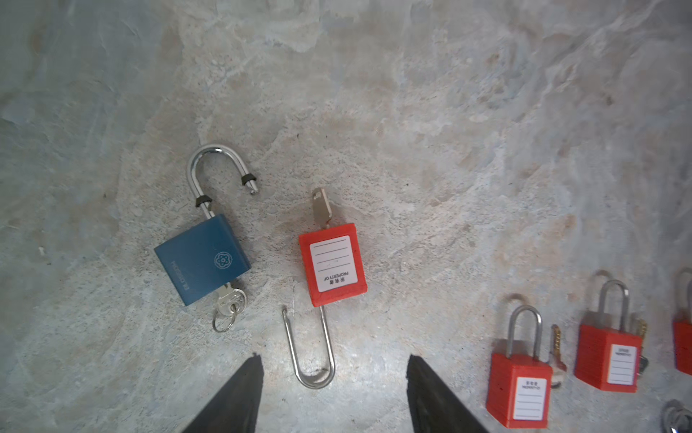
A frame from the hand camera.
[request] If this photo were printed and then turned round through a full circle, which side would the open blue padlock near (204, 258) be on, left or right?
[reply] left
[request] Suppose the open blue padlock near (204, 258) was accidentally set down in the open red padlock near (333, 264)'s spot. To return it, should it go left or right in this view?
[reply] left
